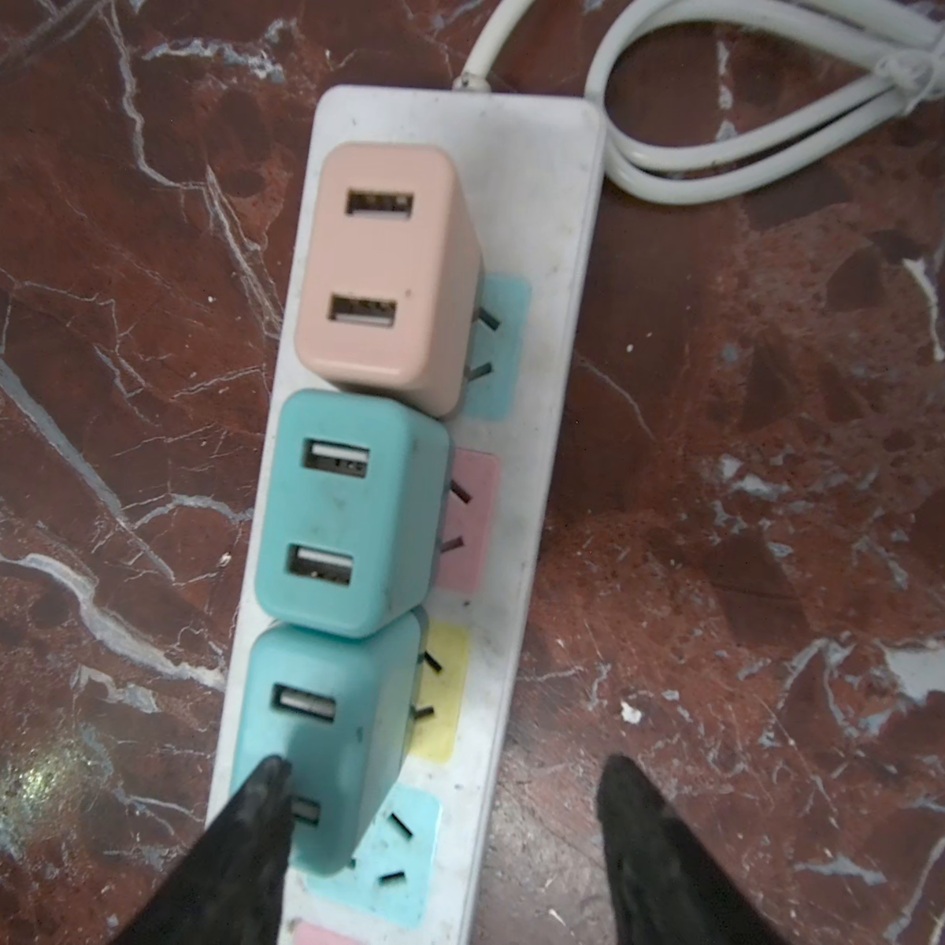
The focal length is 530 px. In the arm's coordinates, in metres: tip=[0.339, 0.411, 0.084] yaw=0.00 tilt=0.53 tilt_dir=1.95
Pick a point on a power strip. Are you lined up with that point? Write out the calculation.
Power strip: at (520, 146)
Going straight down, the gripper lands at: (469, 690)
Gap right in the image ≈ 0.014 m
Gap up in the image ≈ 0.129 m
Image right, in the arm's axes = (cos(yaw), sin(yaw)) = (cos(0.00), sin(0.00)) = (1.000, 0.000)
Image up, in the arm's axes = (-sin(yaw), cos(yaw)) = (0.000, 1.000)
Move = gap right × image right + gap up × image up = 0.014 × (1.000, 0.000) + 0.129 × (0.000, 1.000) = (0.014, 0.129) m
Goal = tip + move = (0.339, 0.411) + (0.014, 0.129) = (0.353, 0.540) m
Distance to move = √(0.014² + 0.129²) = 0.130 m
Lined up (within 0.02 m)? 0.130 ≥ 0.02, so no
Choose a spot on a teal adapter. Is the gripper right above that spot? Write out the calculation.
Teal adapter: at (331, 691)
Going straight down, the gripper lands at: (469, 690)
Gap right in the image ≈ -0.018 m
Gap up in the image ≈ 0.014 m
Image right, in the arm's axes = (cos(yaw), sin(yaw)) = (cos(0.00), sin(0.00)) = (1.000, 0.000)
Image up, in the arm's axes = (-sin(yaw), cos(yaw)) = (0.000, 1.000)
Move = gap right × image right + gap up × image up = -0.018 × (1.000, 0.000) + 0.014 × (0.000, 1.000) = (-0.018, 0.014) m
Goal = tip + move = (0.339, 0.411) + (-0.018, 0.014) = (0.321, 0.425) m
Distance to move = √((-0.018)² + 0.014²) = 0.023 m
Lined up (within 0.02 m)? 0.023 ≥ 0.02, so no
